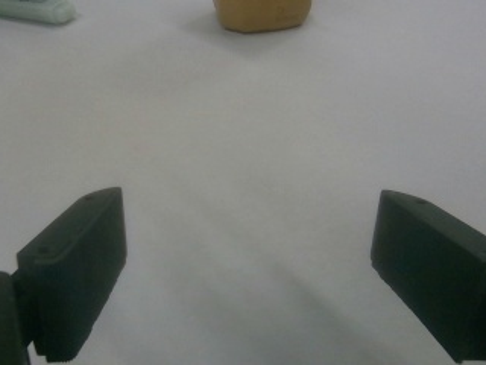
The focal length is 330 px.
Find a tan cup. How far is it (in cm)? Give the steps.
Pixel: (255, 20)
Edge pixels: (217, 16), (306, 16)
Apparent size = 306 - 217 = 89 px
Actual size ~ 7.0 cm
Distance = focal length * actual size / apparent size = 330 * 7.0 / 89 = 26.0 cm
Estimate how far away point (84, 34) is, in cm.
27.3
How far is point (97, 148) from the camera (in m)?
0.187
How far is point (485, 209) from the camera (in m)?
0.155
